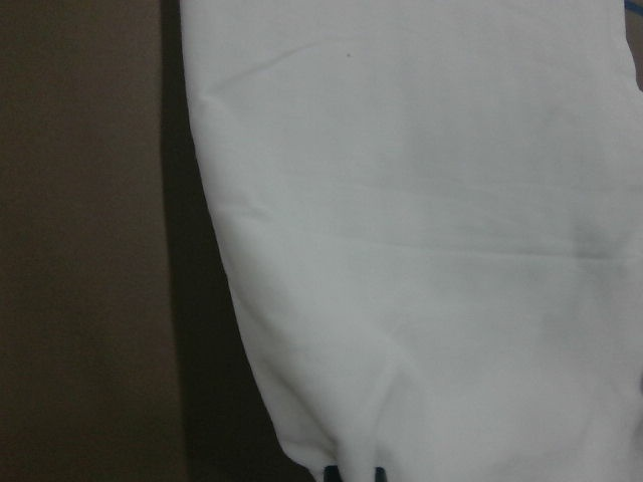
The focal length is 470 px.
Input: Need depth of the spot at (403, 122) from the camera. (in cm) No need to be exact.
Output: Somewhere near 23 cm.
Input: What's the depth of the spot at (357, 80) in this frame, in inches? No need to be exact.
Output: Approximately 9 in.
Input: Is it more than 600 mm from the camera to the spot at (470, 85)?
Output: No
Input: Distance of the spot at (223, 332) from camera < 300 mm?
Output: Yes
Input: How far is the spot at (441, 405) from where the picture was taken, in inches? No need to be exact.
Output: About 8 in from the camera.
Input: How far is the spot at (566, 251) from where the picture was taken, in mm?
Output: I'd say 268 mm.
